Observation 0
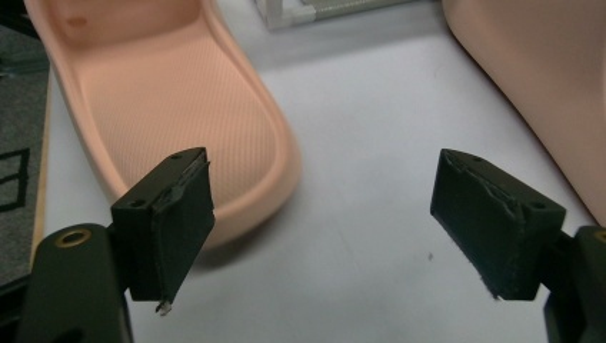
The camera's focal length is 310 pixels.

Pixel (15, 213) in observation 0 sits 32.1 in from the camera.
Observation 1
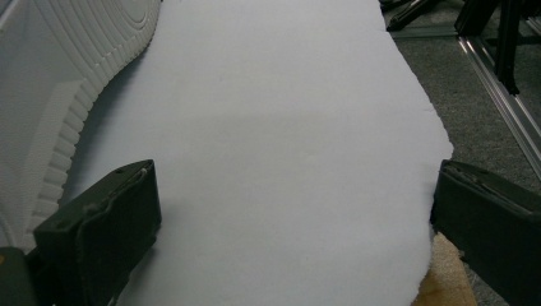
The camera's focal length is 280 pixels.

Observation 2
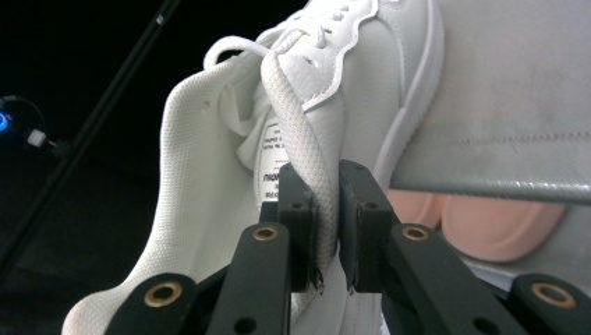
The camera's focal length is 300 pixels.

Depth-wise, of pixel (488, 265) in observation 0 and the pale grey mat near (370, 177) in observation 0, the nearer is pixel (488, 265) in observation 0.
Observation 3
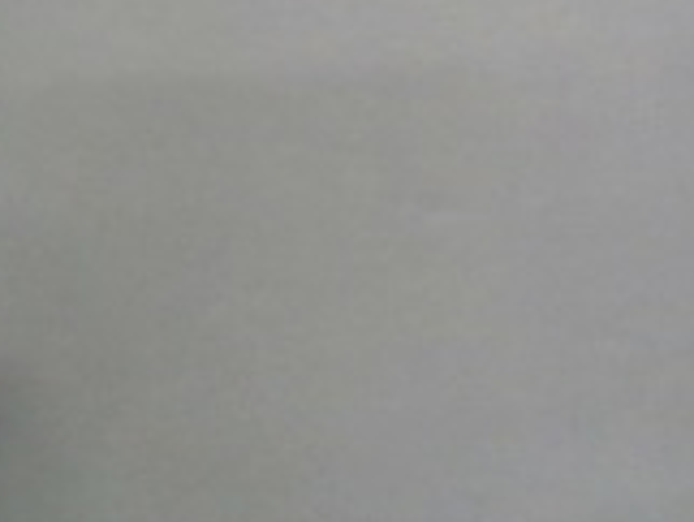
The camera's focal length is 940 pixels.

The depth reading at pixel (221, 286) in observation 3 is 4.2 in.
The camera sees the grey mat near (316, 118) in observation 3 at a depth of 4.6 in.
